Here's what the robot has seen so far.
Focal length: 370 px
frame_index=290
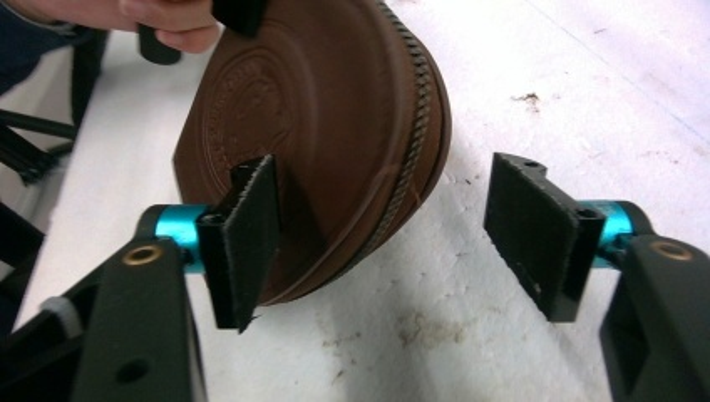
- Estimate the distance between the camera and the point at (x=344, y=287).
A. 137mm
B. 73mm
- A
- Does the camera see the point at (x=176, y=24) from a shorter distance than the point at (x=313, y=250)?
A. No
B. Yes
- A
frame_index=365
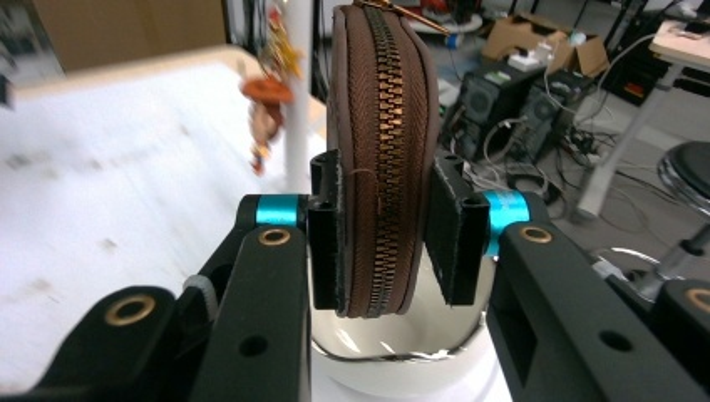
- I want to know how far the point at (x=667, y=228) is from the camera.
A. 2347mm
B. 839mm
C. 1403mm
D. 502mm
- C
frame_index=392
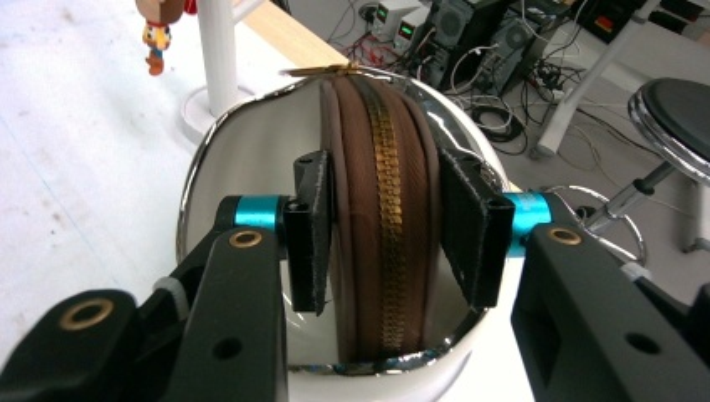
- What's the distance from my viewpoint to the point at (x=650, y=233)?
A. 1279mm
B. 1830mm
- A
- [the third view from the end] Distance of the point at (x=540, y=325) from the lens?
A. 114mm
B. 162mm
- A
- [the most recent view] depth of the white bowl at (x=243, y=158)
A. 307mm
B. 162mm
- B
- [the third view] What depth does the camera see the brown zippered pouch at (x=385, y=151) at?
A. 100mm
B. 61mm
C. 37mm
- A
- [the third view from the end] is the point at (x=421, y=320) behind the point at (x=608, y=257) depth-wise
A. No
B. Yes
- B
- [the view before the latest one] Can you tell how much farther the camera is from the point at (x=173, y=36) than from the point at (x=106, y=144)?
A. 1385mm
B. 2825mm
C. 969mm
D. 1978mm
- A
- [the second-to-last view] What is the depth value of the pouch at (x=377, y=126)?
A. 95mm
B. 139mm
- A
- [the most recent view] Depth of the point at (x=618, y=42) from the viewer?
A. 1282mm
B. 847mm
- A
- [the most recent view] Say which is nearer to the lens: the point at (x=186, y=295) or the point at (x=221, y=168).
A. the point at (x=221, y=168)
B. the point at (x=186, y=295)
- B
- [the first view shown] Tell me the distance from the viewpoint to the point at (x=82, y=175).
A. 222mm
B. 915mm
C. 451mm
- A
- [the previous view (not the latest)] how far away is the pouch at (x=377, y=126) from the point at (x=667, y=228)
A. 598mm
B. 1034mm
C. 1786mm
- C
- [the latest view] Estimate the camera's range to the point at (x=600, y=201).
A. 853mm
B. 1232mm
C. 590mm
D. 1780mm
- B
